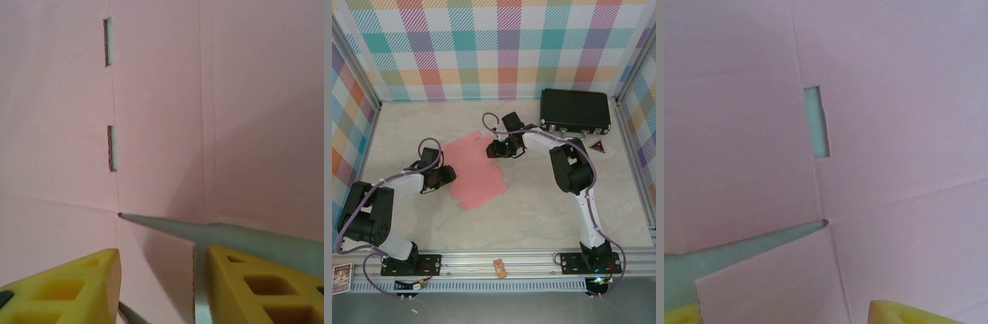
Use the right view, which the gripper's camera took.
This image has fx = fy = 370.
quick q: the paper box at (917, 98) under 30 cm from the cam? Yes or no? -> Yes.
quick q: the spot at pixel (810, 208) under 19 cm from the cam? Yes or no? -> Yes.
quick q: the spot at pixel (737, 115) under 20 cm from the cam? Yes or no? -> Yes.
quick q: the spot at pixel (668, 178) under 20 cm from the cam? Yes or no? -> Yes.
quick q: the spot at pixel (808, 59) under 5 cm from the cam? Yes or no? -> No.
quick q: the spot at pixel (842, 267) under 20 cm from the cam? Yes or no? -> Yes.
